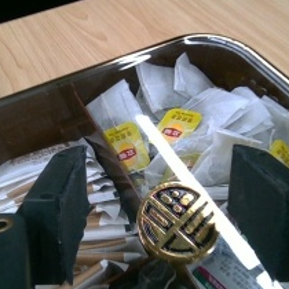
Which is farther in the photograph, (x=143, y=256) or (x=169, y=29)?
(x=169, y=29)

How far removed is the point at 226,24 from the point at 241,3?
5.3 centimetres

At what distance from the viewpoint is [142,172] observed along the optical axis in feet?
0.613

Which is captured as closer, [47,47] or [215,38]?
[215,38]

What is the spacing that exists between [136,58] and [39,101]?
7.5 cm

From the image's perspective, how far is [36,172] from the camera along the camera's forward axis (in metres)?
0.180

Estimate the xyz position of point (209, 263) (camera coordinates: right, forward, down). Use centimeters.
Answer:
(3.5, 16.3, 6.4)

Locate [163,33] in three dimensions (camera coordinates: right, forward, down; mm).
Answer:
(21, 336, -124)

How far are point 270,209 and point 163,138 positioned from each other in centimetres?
11.9

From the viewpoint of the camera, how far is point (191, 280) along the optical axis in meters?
0.131

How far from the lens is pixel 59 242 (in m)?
0.070

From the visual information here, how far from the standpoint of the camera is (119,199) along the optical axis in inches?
6.54

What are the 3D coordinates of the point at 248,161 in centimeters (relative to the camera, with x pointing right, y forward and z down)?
(3.1, 9.1, 0.5)

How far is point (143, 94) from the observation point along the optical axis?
21.2cm

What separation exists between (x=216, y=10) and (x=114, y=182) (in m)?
0.286

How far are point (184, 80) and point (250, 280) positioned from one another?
5.44 inches

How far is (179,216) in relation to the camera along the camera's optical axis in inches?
4.68

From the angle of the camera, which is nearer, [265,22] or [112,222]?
[112,222]

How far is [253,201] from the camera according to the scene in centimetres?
8.7

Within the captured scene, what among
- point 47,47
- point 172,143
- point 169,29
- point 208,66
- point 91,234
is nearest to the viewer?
point 91,234

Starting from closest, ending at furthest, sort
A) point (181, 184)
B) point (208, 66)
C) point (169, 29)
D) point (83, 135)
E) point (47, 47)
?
point (181, 184)
point (83, 135)
point (208, 66)
point (47, 47)
point (169, 29)

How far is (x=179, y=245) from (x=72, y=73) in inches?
5.37

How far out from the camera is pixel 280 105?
20.6cm
